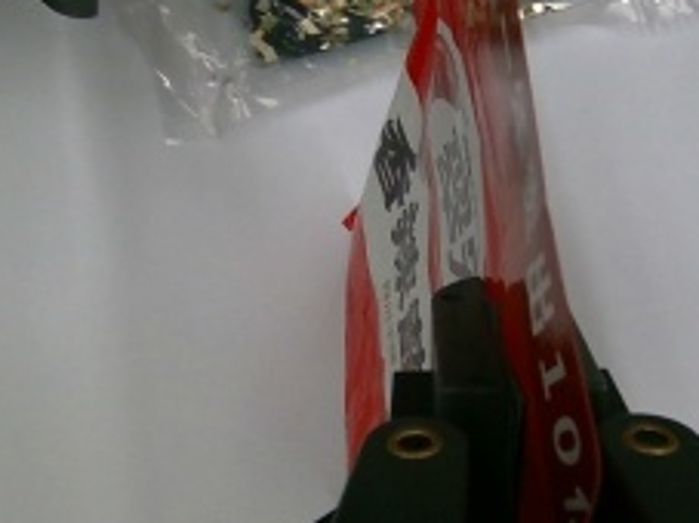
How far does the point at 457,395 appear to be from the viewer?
0.077 m

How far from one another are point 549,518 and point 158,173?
26.5 cm

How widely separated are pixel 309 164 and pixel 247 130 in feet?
0.105

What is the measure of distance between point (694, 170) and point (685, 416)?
118mm

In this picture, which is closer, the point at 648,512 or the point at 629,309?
the point at 648,512

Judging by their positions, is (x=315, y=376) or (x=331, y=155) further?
(x=331, y=155)

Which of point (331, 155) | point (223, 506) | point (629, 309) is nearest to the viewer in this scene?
point (223, 506)

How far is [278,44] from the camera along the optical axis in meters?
0.314

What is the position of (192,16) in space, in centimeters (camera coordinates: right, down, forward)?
(-7.0, -11.2, 32.2)

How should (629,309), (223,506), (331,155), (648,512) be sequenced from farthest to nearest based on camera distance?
(331,155) → (629,309) → (223,506) → (648,512)

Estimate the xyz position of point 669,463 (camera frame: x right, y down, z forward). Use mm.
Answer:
(32, 20, 63)

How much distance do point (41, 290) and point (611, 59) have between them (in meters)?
0.280

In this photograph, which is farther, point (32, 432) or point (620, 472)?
point (32, 432)

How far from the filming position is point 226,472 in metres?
0.266

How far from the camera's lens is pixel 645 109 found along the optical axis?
0.313 m

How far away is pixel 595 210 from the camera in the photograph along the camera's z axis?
0.297 m

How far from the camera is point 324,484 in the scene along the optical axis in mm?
263

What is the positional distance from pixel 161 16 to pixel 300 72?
0.233ft

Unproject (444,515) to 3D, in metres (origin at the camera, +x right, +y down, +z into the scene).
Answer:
(0.009, 0.023, 0.059)

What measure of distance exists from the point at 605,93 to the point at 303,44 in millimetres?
145

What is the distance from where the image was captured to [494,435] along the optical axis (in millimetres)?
76

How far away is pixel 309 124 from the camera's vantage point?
0.313 m

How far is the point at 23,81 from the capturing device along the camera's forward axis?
1.057ft
